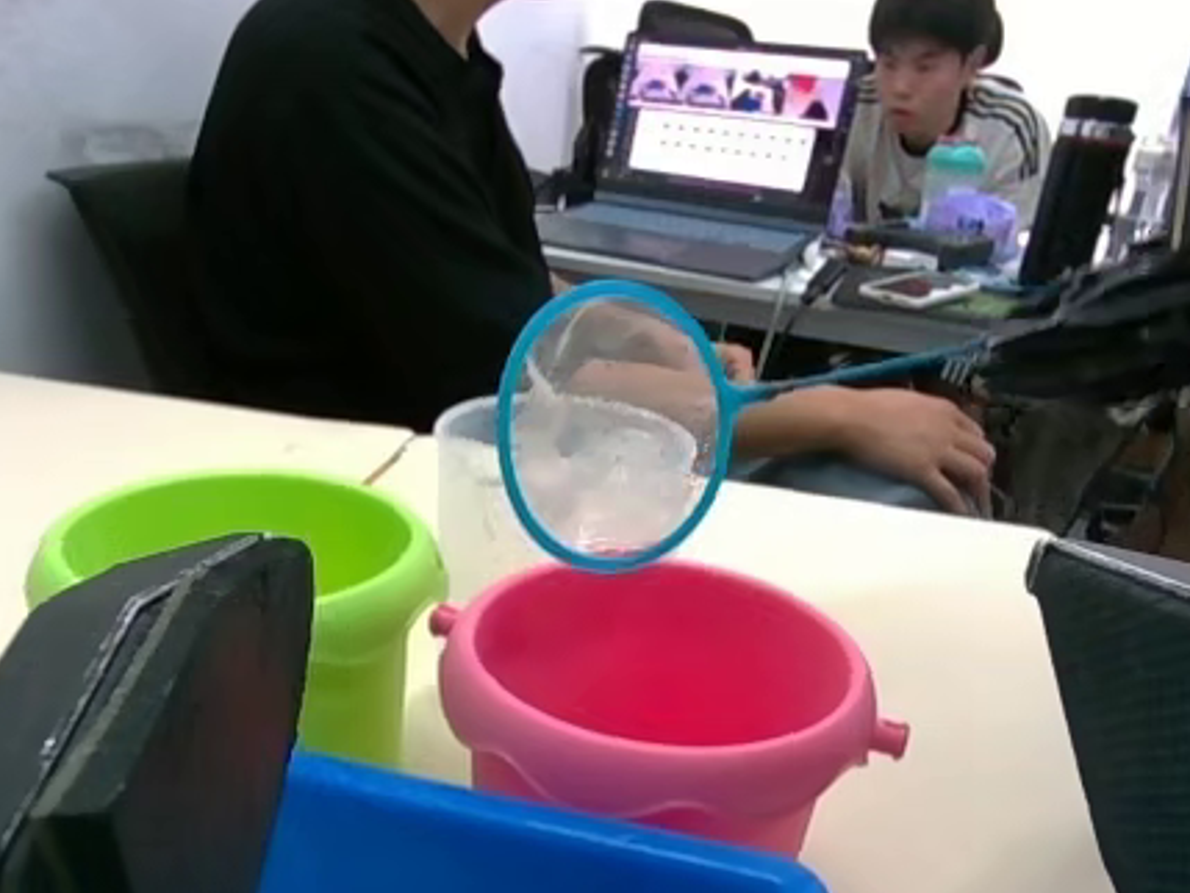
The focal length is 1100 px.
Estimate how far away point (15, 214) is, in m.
0.819
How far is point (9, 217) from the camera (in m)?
0.816
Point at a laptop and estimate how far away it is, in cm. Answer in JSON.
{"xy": [730, 137], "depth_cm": 135.1}
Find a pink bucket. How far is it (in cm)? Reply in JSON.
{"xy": [606, 655], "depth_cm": 35.5}
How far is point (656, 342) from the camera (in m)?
0.287
